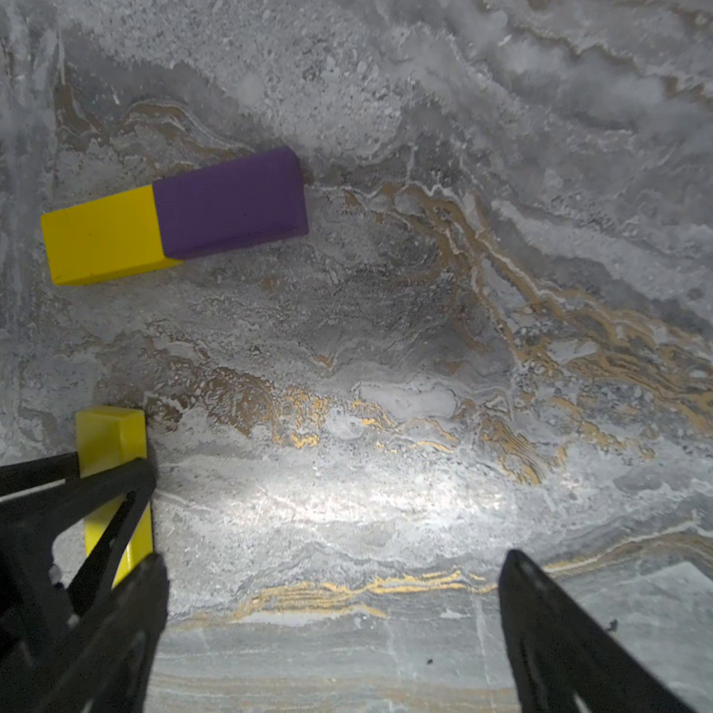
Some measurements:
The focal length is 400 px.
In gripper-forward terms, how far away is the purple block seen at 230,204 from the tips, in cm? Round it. Approx. 10 centimeters.
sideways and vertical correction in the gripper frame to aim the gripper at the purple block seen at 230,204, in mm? Move the gripper 44 millimeters left and 65 millimeters up.
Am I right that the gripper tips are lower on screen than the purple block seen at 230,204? Yes.
